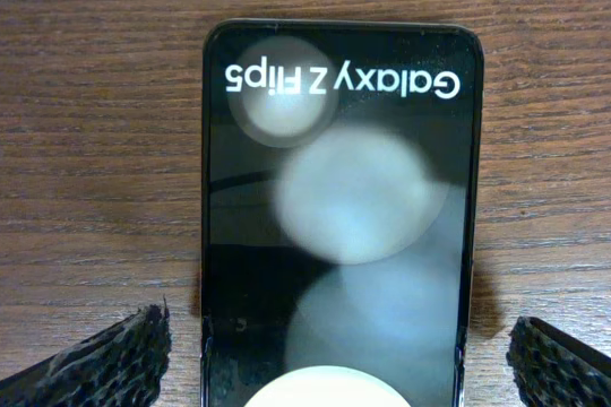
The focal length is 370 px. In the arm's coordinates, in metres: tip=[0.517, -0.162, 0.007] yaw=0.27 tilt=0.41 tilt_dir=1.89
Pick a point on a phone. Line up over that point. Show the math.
Phone: at (341, 103)
Where the gripper would land: (345, 323)
Error right in the picture ≈ -0.002 m
Error up in the picture ≈ 0.060 m
Picture right, in the arm's axes = (cos(yaw), sin(yaw)) = (cos(0.27), sin(0.27)) = (0.964, 0.267)
Picture up, in the arm's axes = (-sin(yaw), cos(yaw)) = (-0.267, 0.964)
Move = error right × picture right + error up × picture up = -0.002 × (0.964, 0.267) + 0.060 × (-0.267, 0.964) = (-0.018, 0.057) m
Goal = tip + move = (0.517, -0.162) + (-0.018, 0.057) = (0.499, -0.105) m
Length of the move = √((-0.018)² + 0.057²) = 0.060 m
Already lined up (within 0.02 m)? 0.060 ≥ 0.02, so no
